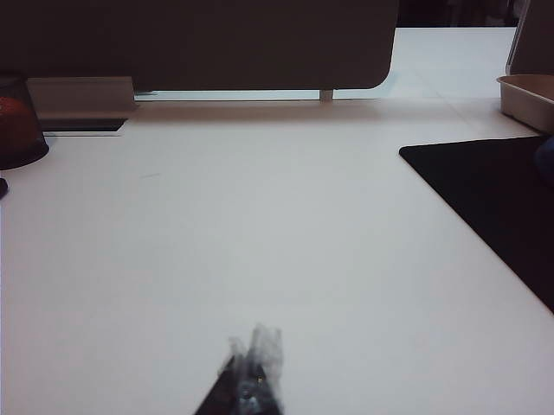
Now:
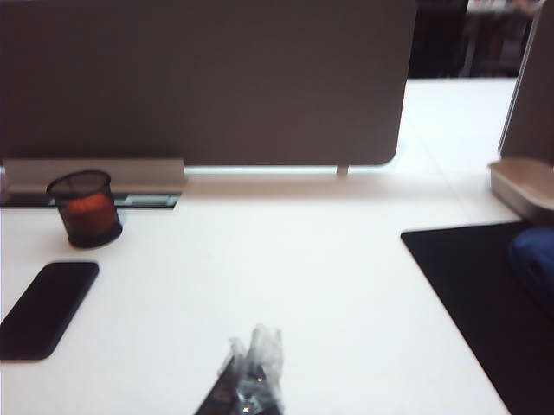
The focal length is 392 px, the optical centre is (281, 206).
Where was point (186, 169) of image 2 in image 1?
[136, 96]
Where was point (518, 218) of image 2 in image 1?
[538, 134]
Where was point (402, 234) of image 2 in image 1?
[401, 150]
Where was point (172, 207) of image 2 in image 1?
[116, 129]
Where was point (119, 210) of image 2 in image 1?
[45, 132]
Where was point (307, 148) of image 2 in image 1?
[284, 62]
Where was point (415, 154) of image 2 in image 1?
[410, 82]
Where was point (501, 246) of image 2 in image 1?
[523, 159]
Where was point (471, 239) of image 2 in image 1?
[485, 153]
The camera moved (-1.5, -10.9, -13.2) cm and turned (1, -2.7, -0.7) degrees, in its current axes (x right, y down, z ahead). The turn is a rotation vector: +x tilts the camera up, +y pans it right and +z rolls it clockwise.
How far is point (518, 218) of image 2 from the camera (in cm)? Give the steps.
Match in image 1: (538, 134)
Lens distortion: small
Corrected for the turn = (538, 134) rotated by (-1, 2.7, 0.7) degrees = (565, 142)
Shift in y = 142 - 218 = -76 px
Pixels from centre = 142 - 206 = -64 px
Depth = (focal length · move down - pixels from centre · move ahead) / shift = (392 · (-10.9) - (-64) · (-13.2)) / (-76) = (-4272.8 - 844.8) / (-76) = -5117.6 / (-76) = 67.3 cm
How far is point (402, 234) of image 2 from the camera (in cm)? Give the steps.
Match in image 1: (401, 150)
Lens distortion: small
Corrected for the turn = (401, 150) rotated by (-1, 2.7, 0.7) degrees = (422, 158)
Shift in y = 158 - 234 = -76 px
Pixels from centre = 158 - 206 = -48 px
Depth = (focal length · move down - pixels from centre · move ahead) / shift = (392 · (-10.9) - (-48) · (-13.2)) / (-76) = (-4272.8 - 633.6) / (-76) = -4906.4 / (-76) = 64.6 cm
